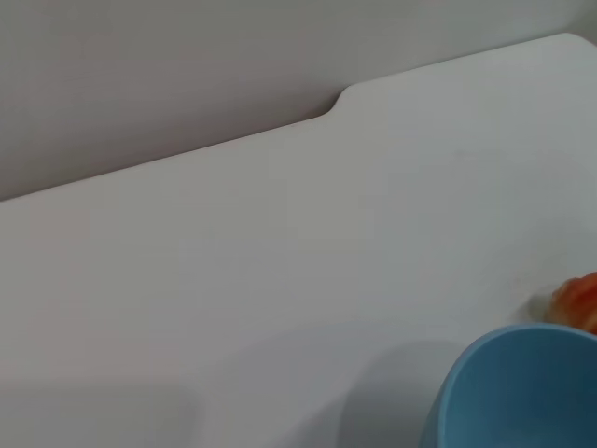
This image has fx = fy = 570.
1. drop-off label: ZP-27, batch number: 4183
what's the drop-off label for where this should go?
the drop-off label is ZP-27.
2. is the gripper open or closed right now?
i can't tell, since no gripper fingers are visible in the photo.
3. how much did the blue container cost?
there's no way to tell its price from the photo.
4. Roughly how far is the spot at x=578, y=301 from the spot at x=514, y=231 in the actual scene, in cm? Roughly is fine.
9 centimeters
5. I want the one farther from the camera, the spot at x=514, y=231 or the spot at x=578, y=301.
the spot at x=514, y=231
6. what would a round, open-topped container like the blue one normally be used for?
it's normally used for holding things, like a drink, food or small items.
